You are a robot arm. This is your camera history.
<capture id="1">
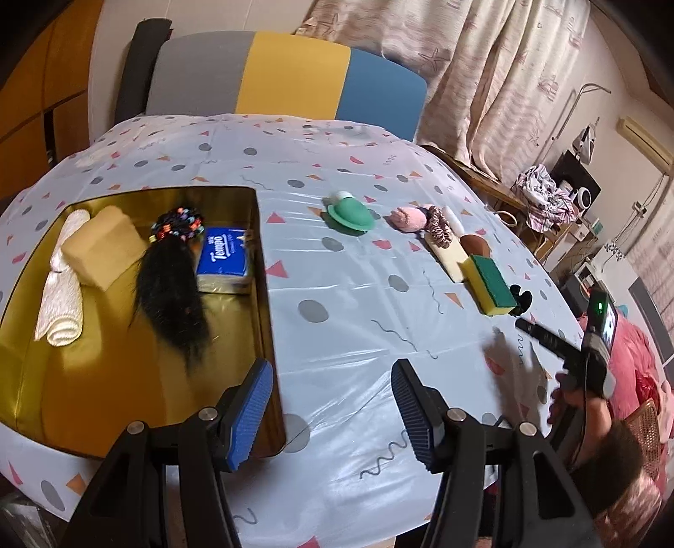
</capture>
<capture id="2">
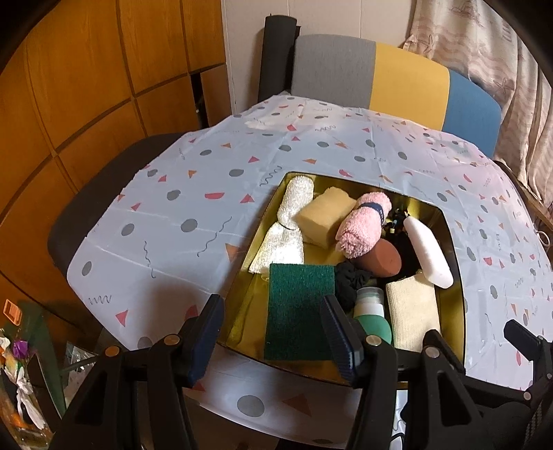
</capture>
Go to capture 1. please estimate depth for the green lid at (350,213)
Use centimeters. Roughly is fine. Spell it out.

Thirty-five centimetres.

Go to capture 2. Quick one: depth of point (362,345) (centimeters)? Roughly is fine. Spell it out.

Seven centimetres.

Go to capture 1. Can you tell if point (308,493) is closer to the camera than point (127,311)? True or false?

True.

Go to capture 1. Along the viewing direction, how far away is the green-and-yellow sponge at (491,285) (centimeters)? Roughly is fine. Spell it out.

Thirty-five centimetres.

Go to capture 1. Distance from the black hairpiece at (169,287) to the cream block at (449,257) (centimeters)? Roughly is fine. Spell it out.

Forty centimetres.

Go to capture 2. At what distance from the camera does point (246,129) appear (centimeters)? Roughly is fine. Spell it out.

Fifty-six centimetres.

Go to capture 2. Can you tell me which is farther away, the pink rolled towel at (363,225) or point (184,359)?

The pink rolled towel at (363,225).

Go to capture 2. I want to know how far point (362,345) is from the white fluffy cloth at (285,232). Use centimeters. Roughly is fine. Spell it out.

Twenty-one centimetres.

